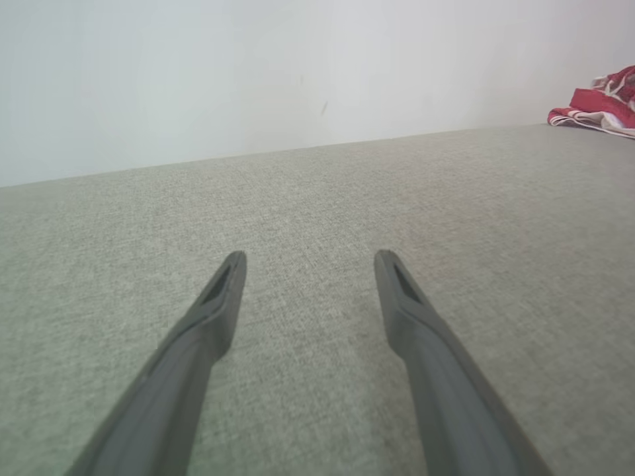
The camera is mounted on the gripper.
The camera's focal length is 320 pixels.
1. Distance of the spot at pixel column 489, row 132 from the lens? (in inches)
13.6
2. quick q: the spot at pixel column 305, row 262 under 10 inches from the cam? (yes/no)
yes
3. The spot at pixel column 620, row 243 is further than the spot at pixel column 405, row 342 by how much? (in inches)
3.0
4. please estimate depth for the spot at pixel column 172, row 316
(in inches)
4.3
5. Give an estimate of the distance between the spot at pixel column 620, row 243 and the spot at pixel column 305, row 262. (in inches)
6.3
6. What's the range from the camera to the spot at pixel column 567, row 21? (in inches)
22.0
